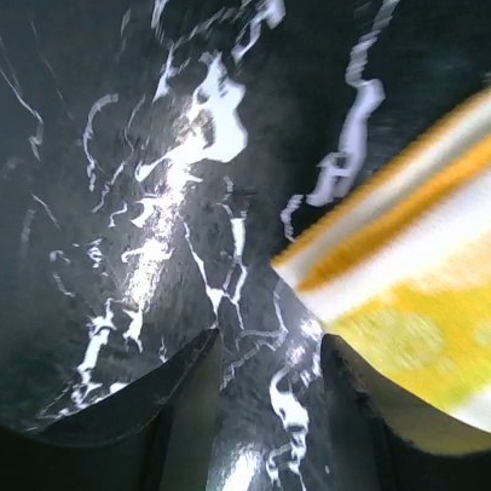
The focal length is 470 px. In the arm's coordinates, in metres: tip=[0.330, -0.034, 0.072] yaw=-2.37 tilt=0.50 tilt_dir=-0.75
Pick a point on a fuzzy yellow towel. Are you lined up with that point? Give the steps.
Fuzzy yellow towel: pixel (489, 270)
Going straight down, the gripper lands at: (276, 275)
Error right in the image ≈ 0.085 m
Error up in the image ≈ 0.012 m
Image right, in the arm's axes = (cos(yaw), sin(yaw)) = (cos(-2.37), sin(-2.37)) = (-0.717, -0.697)
Image up, in the arm's axes = (-sin(yaw), cos(yaw)) = (0.697, -0.717)
Move = error right × image right + error up × image up = 0.085 × (-0.717, -0.697) + 0.012 × (0.697, -0.717) = (-0.053, -0.068) m
Target = tip + move = (0.330, -0.034) + (-0.053, -0.068) = (0.277, -0.102) m
Length of the move = √((-0.053)² + (-0.068)²) = 0.086 m
Lined up (within 0.02 m)? 0.086 ≥ 0.02, so no
